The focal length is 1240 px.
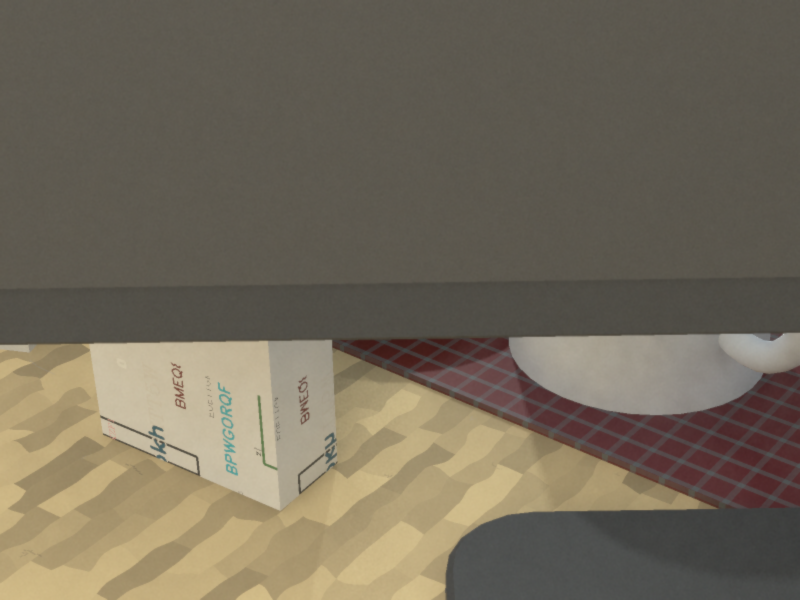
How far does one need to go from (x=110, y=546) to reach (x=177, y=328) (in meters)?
0.15

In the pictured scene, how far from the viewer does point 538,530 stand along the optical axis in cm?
33.9

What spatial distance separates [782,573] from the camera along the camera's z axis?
1.057 feet

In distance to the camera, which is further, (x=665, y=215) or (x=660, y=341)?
(x=660, y=341)

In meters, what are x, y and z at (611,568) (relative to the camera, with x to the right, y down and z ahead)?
(0.055, 0.070, 0.325)

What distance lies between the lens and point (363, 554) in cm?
34.6

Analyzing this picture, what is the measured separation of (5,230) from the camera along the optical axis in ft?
0.68

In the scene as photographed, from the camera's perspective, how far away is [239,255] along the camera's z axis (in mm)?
210

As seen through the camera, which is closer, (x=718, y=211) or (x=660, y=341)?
(x=718, y=211)

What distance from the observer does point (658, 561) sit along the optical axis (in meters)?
0.33

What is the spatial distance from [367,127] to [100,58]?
43 mm

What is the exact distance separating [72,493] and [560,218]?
21.9 centimetres

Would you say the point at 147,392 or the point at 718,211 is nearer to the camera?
the point at 718,211

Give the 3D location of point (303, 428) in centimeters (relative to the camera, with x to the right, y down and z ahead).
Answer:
(-2.8, 3.7, 36.2)

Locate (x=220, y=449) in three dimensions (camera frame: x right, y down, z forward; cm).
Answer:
(-5.3, 4.4, 36.7)

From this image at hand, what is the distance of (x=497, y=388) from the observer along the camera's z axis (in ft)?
1.36

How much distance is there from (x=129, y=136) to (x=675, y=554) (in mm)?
198

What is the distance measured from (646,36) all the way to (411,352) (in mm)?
254

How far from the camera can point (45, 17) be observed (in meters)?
0.19

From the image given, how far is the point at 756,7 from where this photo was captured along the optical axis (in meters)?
0.19

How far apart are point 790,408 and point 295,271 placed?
0.24 m
